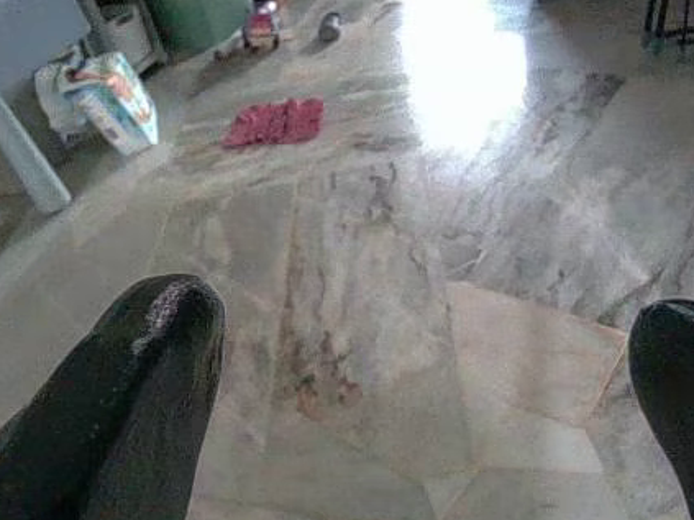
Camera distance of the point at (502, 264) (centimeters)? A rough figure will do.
approximately 118 cm
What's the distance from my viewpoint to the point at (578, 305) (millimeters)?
approximately 1074 mm
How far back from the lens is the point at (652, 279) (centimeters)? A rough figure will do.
approximately 108 cm
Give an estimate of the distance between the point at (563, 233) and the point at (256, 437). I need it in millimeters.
approximately 662 mm
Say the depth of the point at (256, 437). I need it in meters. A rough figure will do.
approximately 1.01 m
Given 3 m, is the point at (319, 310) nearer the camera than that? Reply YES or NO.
YES
